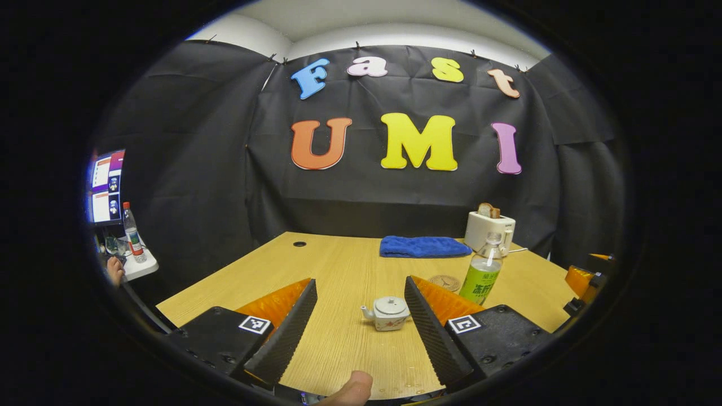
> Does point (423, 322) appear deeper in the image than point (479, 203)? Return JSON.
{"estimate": false}
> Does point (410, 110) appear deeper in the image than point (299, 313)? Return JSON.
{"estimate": true}
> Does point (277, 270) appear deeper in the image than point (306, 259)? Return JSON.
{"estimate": false}
